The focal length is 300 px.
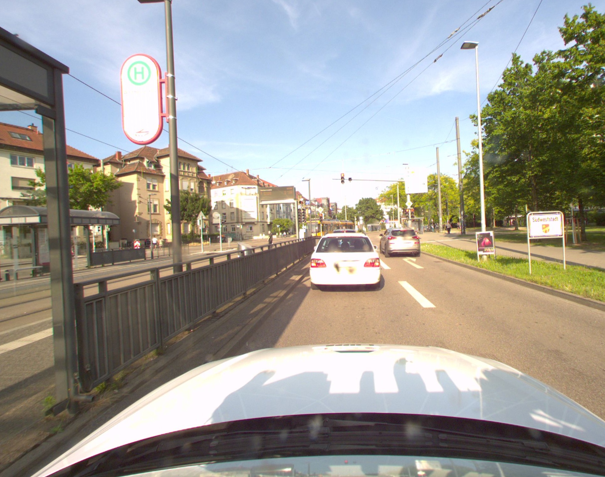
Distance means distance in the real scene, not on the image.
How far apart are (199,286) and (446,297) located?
4874 millimetres

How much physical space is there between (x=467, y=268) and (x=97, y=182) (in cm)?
3855

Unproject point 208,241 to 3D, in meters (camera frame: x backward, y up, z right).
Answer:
(-57.10, -0.40, -16.24)

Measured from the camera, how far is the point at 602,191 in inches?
467

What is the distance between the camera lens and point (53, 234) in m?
2.55

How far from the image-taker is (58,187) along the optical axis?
2488 mm

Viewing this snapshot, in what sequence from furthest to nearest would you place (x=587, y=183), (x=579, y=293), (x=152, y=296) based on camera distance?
1. (x=587, y=183)
2. (x=579, y=293)
3. (x=152, y=296)

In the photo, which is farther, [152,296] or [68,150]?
[152,296]

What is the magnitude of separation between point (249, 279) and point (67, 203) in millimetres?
4463

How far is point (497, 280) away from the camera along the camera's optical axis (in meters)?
7.88

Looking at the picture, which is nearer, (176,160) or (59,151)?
(59,151)

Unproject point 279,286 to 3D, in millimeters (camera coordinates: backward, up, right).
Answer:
(-7809, -1200, -524)

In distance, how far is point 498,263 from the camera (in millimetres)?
9900

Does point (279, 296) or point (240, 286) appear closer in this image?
point (240, 286)

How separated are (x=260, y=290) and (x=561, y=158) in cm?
2042

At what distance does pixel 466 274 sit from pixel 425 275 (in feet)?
4.31

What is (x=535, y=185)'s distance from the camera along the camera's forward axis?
56.6ft

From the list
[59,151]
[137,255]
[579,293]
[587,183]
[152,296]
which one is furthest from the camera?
[137,255]

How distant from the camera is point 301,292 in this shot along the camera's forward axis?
24.4ft

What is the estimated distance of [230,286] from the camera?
574 cm

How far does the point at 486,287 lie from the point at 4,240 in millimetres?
13230

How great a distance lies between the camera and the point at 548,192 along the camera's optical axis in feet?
56.2

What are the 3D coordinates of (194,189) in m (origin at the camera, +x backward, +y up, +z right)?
(-60.01, 9.09, -19.62)
